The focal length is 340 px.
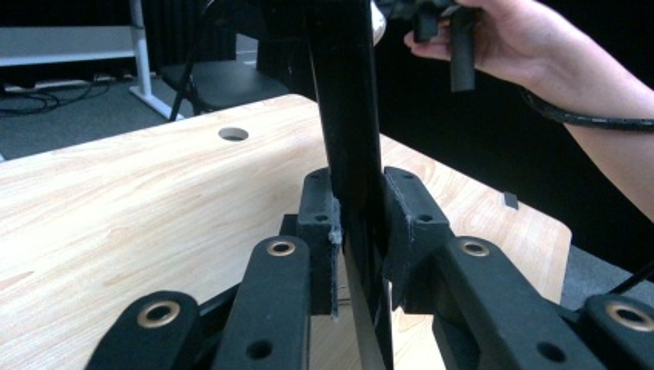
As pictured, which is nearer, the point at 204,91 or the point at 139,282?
the point at 139,282

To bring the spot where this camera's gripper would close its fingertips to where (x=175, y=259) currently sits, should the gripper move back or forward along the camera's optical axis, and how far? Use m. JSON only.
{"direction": "forward", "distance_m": 0.219}

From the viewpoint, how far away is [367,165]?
3.45 inches

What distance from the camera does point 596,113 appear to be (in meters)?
0.301

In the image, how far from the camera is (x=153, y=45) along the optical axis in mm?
1989

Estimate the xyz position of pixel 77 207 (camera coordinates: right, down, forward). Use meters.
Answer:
(-0.271, 0.025, 0.362)

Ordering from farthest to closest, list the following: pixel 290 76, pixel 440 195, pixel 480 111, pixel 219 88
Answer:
pixel 290 76 > pixel 219 88 > pixel 480 111 > pixel 440 195

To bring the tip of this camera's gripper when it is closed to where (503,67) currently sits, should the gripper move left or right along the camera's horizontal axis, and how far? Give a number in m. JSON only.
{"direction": "right", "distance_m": 0.168}

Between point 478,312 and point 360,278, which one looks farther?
point 360,278

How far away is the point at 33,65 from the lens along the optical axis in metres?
1.665

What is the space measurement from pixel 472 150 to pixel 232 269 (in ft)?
2.987

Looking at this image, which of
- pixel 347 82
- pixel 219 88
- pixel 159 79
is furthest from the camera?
pixel 159 79

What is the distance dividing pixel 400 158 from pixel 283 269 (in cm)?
56.2

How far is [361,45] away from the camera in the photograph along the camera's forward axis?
0.076m

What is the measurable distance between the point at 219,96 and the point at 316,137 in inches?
23.56

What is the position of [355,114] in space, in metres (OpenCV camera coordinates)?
(0.007, -0.017, 0.082)

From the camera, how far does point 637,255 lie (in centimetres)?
106.4

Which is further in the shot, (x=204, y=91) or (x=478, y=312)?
(x=204, y=91)

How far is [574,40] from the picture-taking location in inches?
11.53

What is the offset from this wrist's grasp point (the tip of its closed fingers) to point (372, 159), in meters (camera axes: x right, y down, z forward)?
(0.001, -0.013, -0.025)

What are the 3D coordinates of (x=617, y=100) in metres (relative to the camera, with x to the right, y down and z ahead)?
(0.255, -0.073, 0.289)

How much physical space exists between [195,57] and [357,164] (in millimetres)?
1044

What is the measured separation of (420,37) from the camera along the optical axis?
1.111 feet

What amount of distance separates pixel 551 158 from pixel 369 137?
3.578 ft

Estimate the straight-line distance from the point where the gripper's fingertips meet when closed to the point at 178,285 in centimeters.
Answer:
26.0

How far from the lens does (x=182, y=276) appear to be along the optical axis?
0.317m

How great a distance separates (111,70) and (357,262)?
2.327 m
